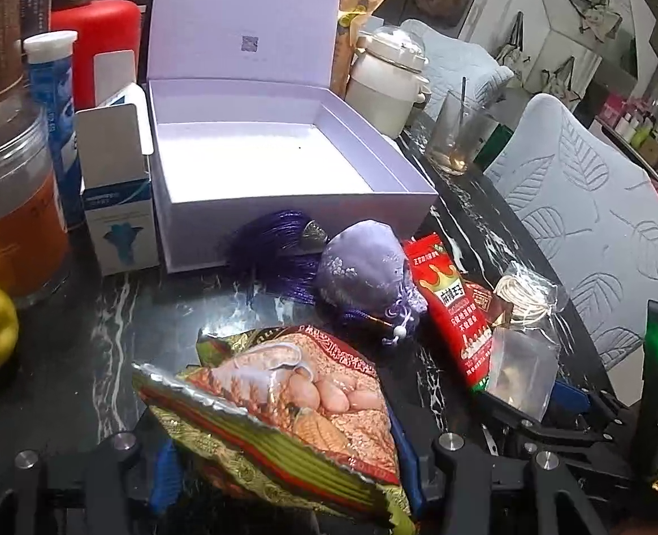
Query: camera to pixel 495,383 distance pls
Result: 22.0 centimetres
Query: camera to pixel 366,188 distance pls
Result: 36.3 centimetres
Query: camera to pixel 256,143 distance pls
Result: 35.5 centimetres
